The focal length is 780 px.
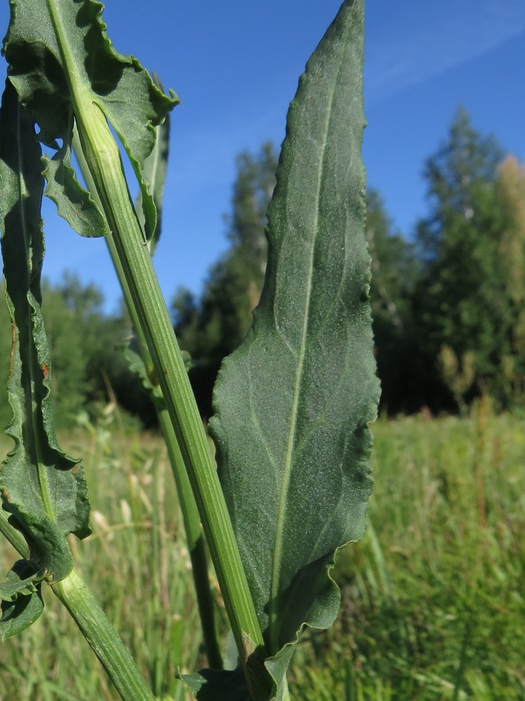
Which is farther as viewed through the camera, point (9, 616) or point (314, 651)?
point (314, 651)

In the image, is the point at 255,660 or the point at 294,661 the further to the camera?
the point at 294,661

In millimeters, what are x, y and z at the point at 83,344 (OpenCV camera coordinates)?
(-1931, -53, 8390)

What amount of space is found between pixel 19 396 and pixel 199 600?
1.25 ft

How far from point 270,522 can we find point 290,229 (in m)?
0.21

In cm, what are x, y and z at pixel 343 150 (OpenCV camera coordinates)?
(6, -13, 54)

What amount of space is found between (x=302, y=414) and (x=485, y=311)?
24777 mm

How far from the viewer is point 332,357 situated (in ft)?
1.83

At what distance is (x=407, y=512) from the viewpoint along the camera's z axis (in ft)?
8.85

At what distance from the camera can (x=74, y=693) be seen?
1.56 meters

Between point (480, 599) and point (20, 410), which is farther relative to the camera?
point (480, 599)

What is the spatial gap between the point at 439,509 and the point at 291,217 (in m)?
2.19

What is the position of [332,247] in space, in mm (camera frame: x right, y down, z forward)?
(49, -72, 554)

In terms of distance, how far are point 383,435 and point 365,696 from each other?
3.63 metres

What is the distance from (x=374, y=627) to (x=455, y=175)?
30.0 metres

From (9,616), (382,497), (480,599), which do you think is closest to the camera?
(9,616)

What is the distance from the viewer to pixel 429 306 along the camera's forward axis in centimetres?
2624

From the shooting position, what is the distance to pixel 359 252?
54 centimetres

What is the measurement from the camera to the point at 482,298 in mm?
24337

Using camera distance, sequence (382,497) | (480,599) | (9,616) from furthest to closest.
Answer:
(382,497), (480,599), (9,616)

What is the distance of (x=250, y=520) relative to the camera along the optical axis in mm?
558

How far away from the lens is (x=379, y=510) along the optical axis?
2763 mm

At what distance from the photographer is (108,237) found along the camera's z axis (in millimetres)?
532
